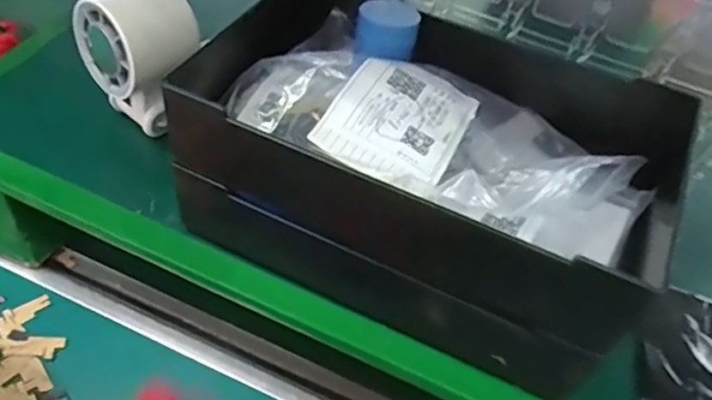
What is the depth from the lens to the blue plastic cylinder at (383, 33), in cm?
38.6
